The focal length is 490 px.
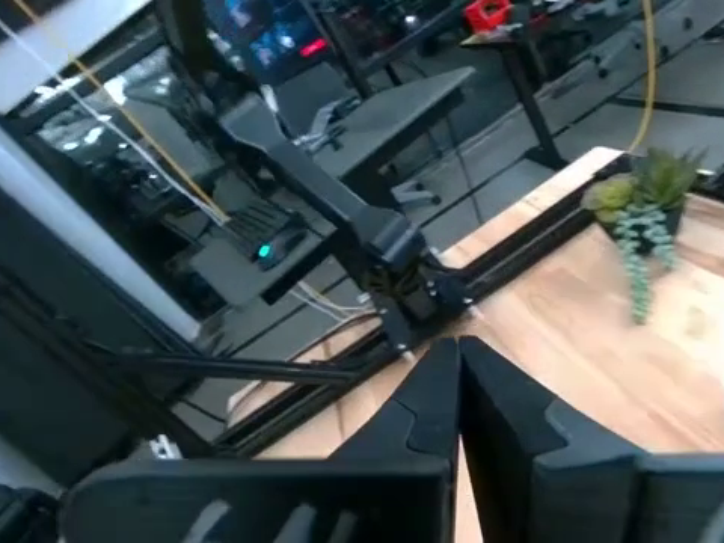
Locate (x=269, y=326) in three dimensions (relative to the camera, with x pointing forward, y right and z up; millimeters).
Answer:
(3083, -558, -337)

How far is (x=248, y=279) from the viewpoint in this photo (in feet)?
3.555

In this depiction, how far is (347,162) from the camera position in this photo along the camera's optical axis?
109.9 centimetres

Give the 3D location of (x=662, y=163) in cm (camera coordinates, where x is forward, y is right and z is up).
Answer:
(49.1, 32.2, 11.6)

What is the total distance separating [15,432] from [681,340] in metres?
2.750

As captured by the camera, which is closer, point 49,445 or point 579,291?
point 579,291

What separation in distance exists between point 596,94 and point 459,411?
12.222 feet

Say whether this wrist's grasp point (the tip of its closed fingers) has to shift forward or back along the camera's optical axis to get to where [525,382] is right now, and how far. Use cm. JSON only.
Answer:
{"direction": "back", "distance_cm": 2.9}

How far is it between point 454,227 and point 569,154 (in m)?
0.797

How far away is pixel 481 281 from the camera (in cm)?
67.1

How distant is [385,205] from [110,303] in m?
2.536

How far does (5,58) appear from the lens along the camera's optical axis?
9.978 ft

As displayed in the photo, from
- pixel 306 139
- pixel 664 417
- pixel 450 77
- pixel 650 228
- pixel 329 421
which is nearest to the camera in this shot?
pixel 664 417

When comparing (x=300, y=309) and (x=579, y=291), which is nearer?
(x=579, y=291)

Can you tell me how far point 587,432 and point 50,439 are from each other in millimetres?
2891

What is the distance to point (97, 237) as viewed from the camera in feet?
10.845

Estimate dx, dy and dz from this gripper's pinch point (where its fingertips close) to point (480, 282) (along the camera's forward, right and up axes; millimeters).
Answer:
(562, 143, 3)

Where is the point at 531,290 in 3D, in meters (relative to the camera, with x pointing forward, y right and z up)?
(0.620, 0.222, -0.024)

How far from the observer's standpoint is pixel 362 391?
0.661 m

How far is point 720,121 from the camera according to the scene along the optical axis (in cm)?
217.4

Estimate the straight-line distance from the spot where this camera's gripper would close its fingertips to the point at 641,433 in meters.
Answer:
0.372

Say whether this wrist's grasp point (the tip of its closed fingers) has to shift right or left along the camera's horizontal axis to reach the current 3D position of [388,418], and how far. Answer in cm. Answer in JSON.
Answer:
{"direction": "left", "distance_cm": 1.9}

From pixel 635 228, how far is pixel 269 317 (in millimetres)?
2824

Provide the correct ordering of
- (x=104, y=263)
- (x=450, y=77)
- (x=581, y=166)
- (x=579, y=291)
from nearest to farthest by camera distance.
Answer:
(x=579, y=291) → (x=581, y=166) → (x=450, y=77) → (x=104, y=263)

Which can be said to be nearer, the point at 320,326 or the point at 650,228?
the point at 650,228

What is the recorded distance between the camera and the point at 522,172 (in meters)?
2.840

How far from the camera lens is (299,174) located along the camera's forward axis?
621 mm
